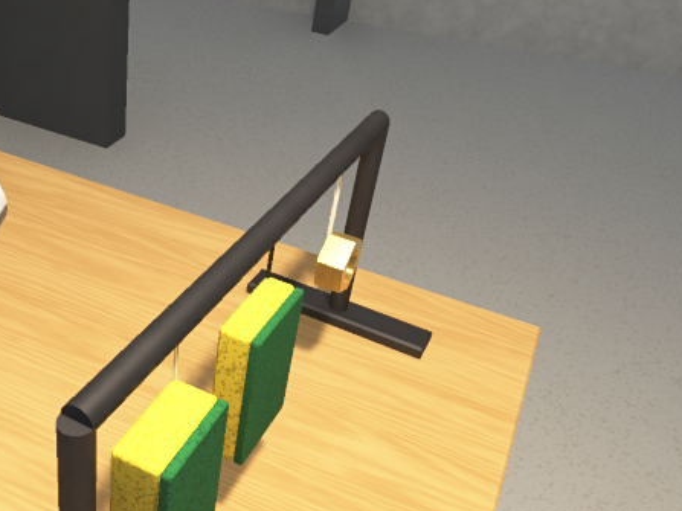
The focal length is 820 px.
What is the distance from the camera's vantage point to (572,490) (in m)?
1.465

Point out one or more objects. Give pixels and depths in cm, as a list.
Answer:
- sponge (165, 485): 35.5 cm
- nut (337, 261): 58.9 cm

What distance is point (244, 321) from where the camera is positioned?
1.491 ft

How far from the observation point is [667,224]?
2.375 meters

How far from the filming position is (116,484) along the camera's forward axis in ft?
1.208

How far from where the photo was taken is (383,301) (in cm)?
75.2

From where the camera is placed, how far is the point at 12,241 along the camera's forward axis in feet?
2.381

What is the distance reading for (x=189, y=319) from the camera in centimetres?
37.8
